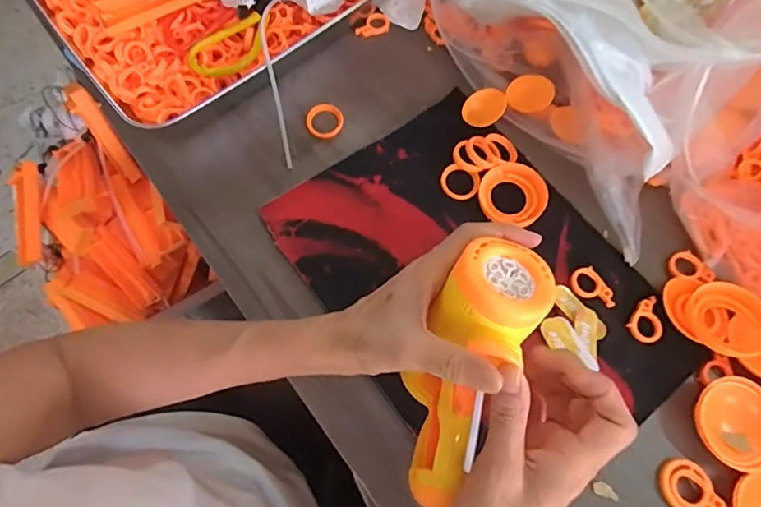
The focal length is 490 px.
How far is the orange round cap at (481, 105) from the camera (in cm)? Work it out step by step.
Edges: (461, 107), (507, 107)
Physical span ≈ 4.4 cm
Span in pixels = 507 - 461 = 46 px
Distance = focal length · physical span / span in pixels = 490 · 4.4 / 46 = 46.9 cm
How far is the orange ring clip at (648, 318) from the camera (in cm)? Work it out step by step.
Edges: (648, 297), (647, 344)
Physical span ≈ 3.9 cm
Span in pixels = √((648 - 647)² + (344 - 297)²) = 47 px
Distance = focal length · physical span / span in pixels = 490 · 3.9 / 47 = 40.7 cm
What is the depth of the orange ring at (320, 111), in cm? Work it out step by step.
Edges: (304, 121), (344, 121)
Physical span ≈ 3.8 cm
Span in pixels = 344 - 304 = 40 px
Distance = focal length · physical span / span in pixels = 490 · 3.8 / 40 = 46.5 cm
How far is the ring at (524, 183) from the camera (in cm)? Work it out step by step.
Edges: (478, 194), (548, 194)
Physical span ≈ 6.4 cm
Span in pixels = 548 - 478 = 70 px
Distance = focal length · physical span / span in pixels = 490 · 6.4 / 70 = 44.8 cm
